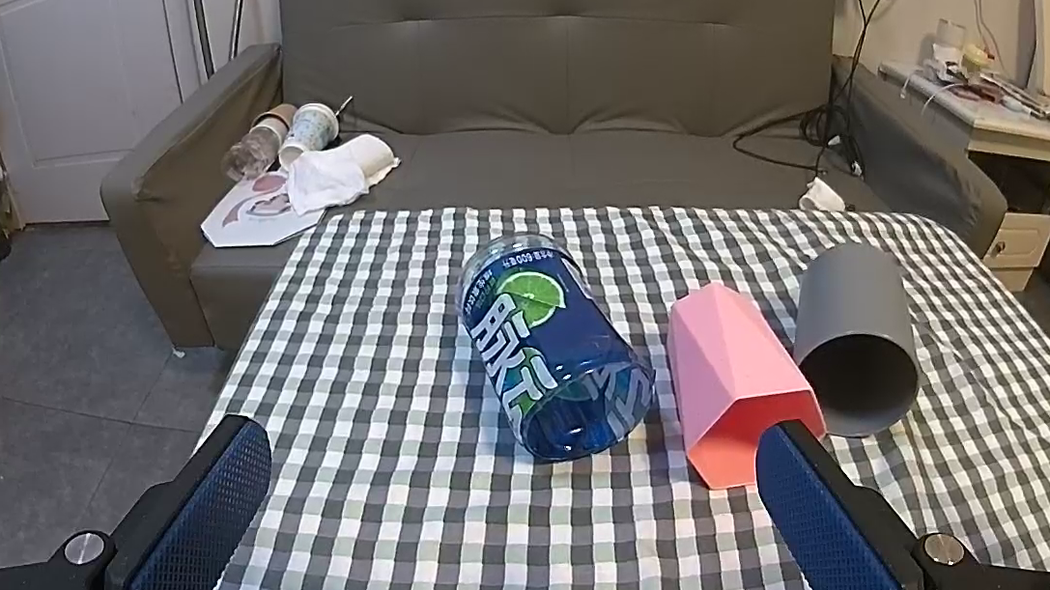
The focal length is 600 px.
Which has more distance from the camera: the blue printed cup @ column 550, row 347 or the grey sofa @ column 554, row 105? Answer in a sentence. As for the grey sofa @ column 554, row 105 and the blue printed cup @ column 550, row 347, the farther away is the grey sofa.
how long is the blue printed cup @ column 550, row 347 actually, not in the image
Answer in a sentence. Measured end to end, the blue printed cup @ column 550, row 347 is approximately 12.0 cm.
What would you say the width of the blue printed cup @ column 550, row 347 is? Answer in a sentence. In reality, the blue printed cup @ column 550, row 347 is 6.1 cm wide.
Need depth of the checked table @ column 439, row 559 from the camera. Answer in a sentence. The distance from the camera to the checked table @ column 439, row 559 is 22.6 cm.
How far into the scene is the pink faceted cup @ column 738, row 385, counting from the camera? Answer in a sentence. The pink faceted cup @ column 738, row 385 appears at a camera distance of 23.2 cm.
